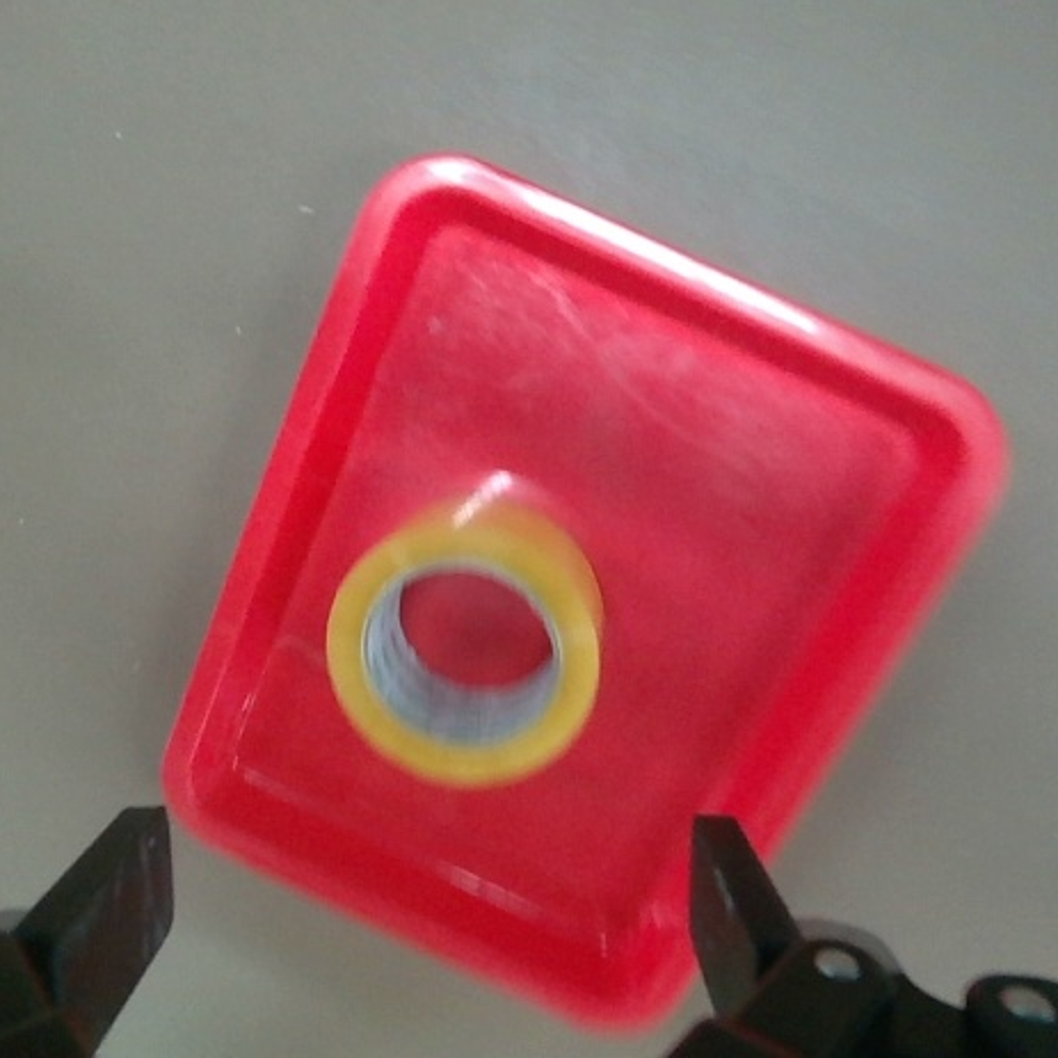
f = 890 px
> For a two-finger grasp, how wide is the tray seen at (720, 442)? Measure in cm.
Around 26.5 cm
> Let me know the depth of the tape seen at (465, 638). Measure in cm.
Around 40.9 cm
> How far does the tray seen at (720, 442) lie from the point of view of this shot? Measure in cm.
Around 36.9 cm
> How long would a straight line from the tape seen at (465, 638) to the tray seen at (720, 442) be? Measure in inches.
Around 5.7 in
